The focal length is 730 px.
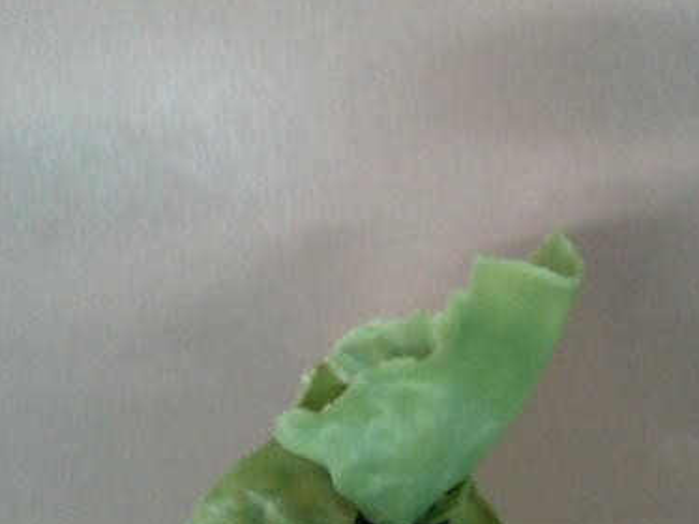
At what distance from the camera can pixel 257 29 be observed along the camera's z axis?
198 millimetres

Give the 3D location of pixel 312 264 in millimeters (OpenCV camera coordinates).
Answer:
(-10, 1, 210)

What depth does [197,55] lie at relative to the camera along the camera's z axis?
0.665 ft

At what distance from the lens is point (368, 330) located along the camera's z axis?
13.6 centimetres

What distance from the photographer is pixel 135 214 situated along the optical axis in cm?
21.5

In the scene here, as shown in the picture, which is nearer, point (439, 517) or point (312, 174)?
point (439, 517)

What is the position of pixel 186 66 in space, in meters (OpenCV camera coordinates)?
(-0.043, -0.053, 0.204)

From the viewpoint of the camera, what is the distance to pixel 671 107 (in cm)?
18.5

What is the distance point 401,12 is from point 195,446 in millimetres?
141

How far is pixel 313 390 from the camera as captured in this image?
137mm

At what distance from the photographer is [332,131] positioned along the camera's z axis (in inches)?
7.92

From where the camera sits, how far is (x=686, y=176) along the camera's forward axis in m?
0.189

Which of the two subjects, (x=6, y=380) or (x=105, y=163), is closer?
(x=105, y=163)

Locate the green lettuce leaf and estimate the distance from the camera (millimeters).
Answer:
(420, 410), 127 millimeters

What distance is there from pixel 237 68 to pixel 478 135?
0.222 feet

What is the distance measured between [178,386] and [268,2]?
0.113m

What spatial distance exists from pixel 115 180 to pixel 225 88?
0.041 meters

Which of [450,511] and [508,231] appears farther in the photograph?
[508,231]
